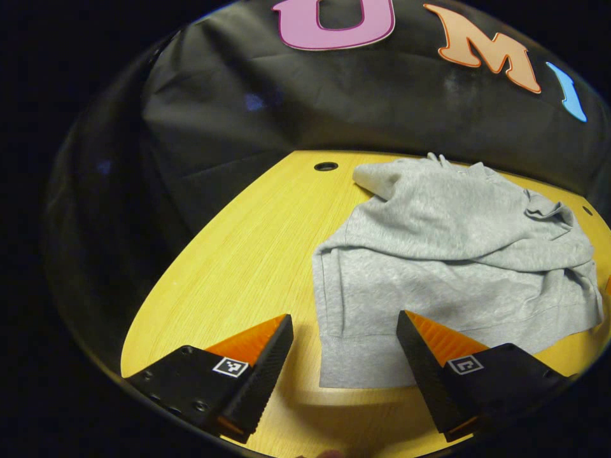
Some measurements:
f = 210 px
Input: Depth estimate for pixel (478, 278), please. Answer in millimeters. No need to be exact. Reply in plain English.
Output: About 148 millimetres.
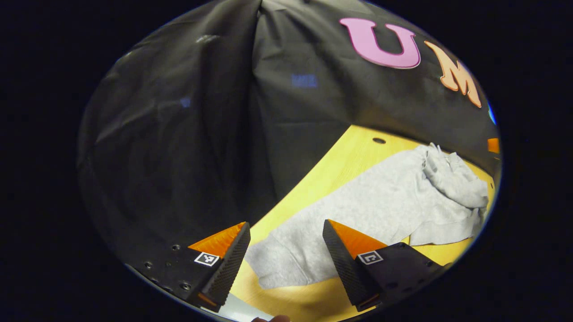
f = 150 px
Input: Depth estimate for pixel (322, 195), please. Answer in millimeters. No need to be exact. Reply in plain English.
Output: About 261 millimetres.
